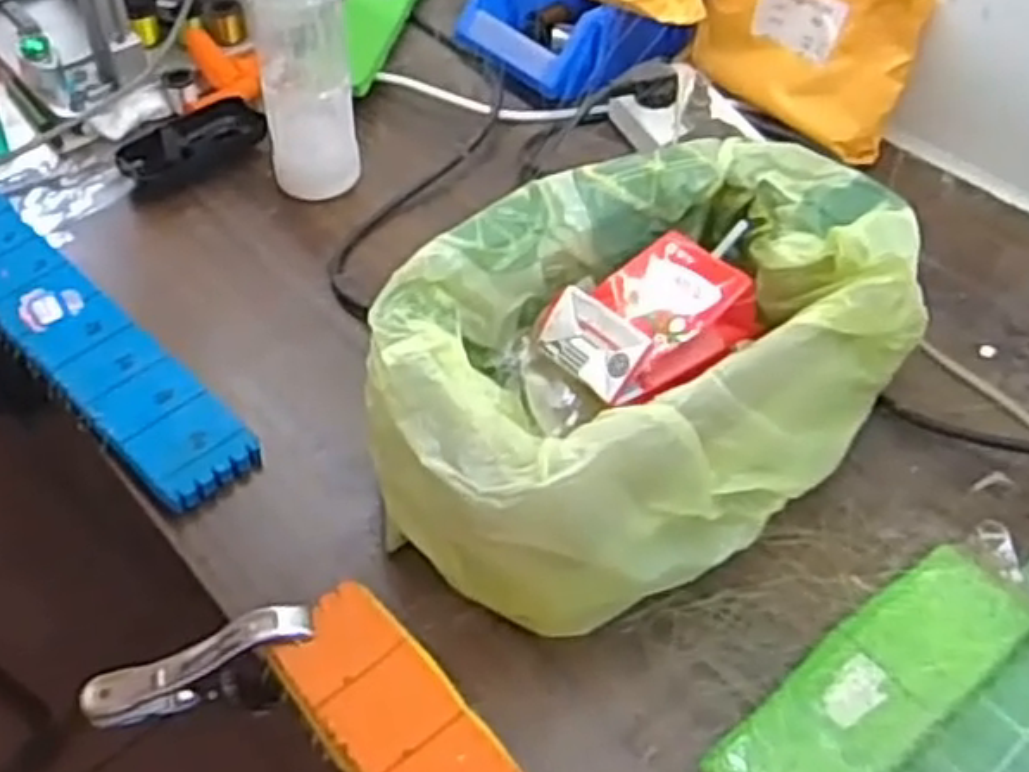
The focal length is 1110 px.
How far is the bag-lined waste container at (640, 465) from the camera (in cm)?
59.0
